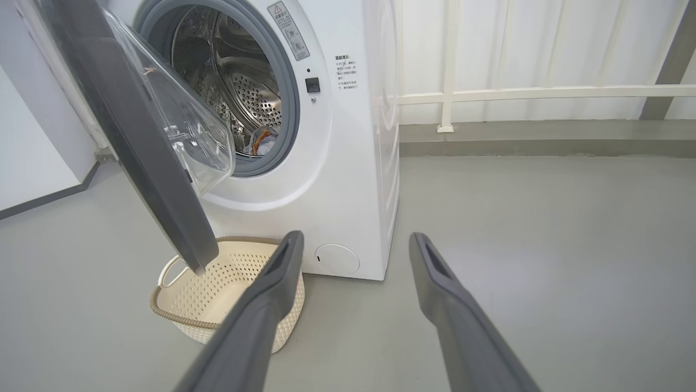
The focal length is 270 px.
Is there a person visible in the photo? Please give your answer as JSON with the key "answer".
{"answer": "no"}
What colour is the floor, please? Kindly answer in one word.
Grey
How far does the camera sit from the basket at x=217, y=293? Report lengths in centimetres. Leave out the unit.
64.6
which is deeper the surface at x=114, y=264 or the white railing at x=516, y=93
white railing at x=516, y=93
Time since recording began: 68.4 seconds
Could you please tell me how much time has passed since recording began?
68.4 seconds have passed since recording began.
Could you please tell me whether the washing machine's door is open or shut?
The washing machine's door is open.
